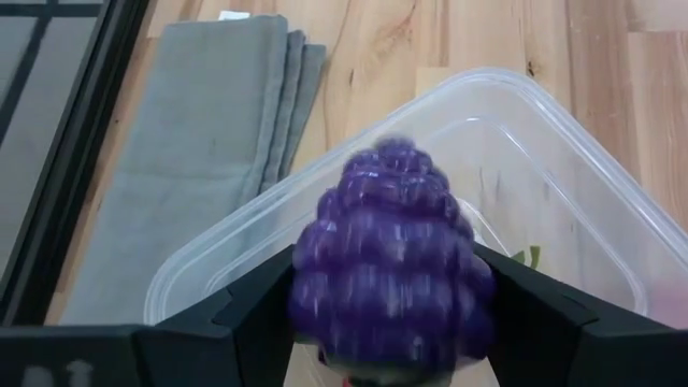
Sideways move to line up with the tupperware located at (548, 195), please. Write numbers in words. -> right: eleven centimetres
How far in front of the end effector tip, along its axis, is the tupperware located at (548, 195)? Write numbers in words. -> nine centimetres
